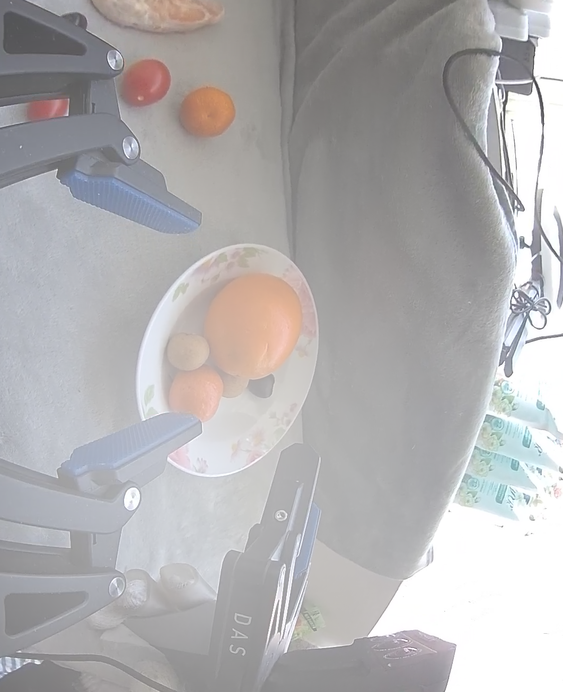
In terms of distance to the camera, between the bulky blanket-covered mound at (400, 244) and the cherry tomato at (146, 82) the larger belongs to the bulky blanket-covered mound.
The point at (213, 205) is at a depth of 217 mm.
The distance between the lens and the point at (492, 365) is 224 mm.
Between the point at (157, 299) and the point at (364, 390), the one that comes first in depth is the point at (157, 299).
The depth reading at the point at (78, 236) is 150 mm.
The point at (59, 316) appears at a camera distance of 152 mm.
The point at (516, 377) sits 388 mm from the camera.
